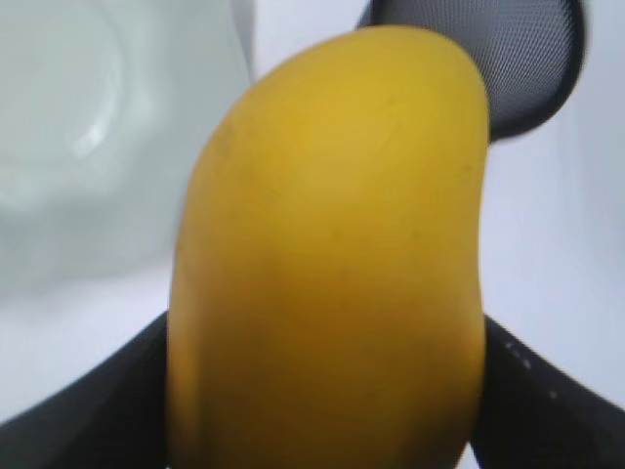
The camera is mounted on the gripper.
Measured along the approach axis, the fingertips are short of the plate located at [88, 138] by 116 mm.
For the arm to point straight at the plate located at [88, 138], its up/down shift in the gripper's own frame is 31 mm up.
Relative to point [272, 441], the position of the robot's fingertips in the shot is higher.
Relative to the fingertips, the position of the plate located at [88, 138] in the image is higher.
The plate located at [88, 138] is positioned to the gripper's left.
